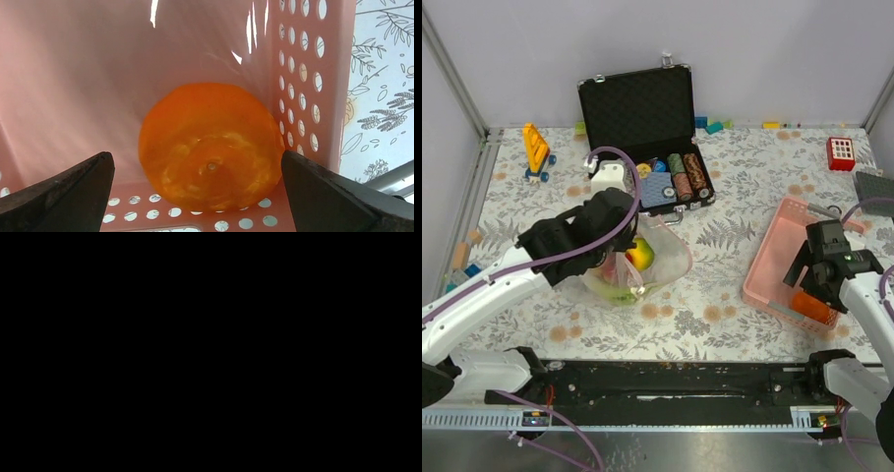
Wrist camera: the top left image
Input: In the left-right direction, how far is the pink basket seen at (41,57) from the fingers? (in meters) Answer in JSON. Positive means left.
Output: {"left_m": 0.099}
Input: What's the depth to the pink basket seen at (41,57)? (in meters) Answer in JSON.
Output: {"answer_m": 0.187}
